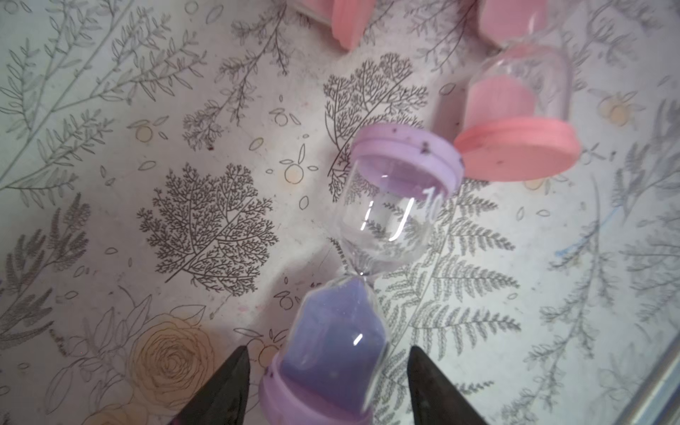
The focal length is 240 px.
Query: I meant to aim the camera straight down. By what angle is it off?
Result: Approximately 6 deg.
